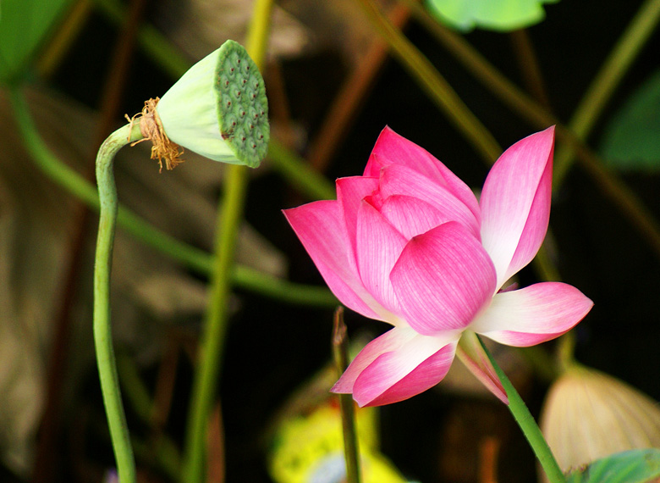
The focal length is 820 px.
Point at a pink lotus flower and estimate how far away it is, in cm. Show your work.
Pixel: (437, 262)
Opposite edges: (345, 305), (548, 208)
Span in pixels = √((548 − 345)² + (305 − 208)²) = 225 px
Actual span ≈ 14.9 cm
Distance from the camera = focal length × actual span ÷ span in pixels = 820 × 14.9 ÷ 225 = 54.3 cm
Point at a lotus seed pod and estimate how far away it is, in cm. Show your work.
Pixel: (220, 108)
Opposite edges: (206, 57), (233, 163)
Span in pixels = √((233 − 206)² + (163 − 57)²) = 109 px
Actual span ≈ 6.6 cm
Distance from the camera = focal length × actual span ÷ span in pixels = 820 × 6.6 ÷ 109 = 49.7 cm
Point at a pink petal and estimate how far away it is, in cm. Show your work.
Pixel: (518, 203)
Opposite edges: (499, 286), (533, 134)
Span in pixels = √((533 − 499)² + (286 − 134)²) = 156 px
Actual span ≈ 10.5 cm
Distance from the camera = focal length × actual span ÷ span in pixels = 820 × 10.5 ÷ 156 = 55.2 cm
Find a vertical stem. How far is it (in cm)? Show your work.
Pixel: (104, 300)
Opposite edges: (107, 140), (122, 480)
Span in pixels = √((122 − 107)² + (480 − 140)²) = 340 px
Actual span ≈ 21.1 cm
Distance from the camera = focal length × actual span ÷ span in pixels = 820 × 21.1 ÷ 340 = 50.9 cm
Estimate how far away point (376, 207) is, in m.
0.548
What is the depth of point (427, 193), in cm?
54.8
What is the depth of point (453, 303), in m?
0.519
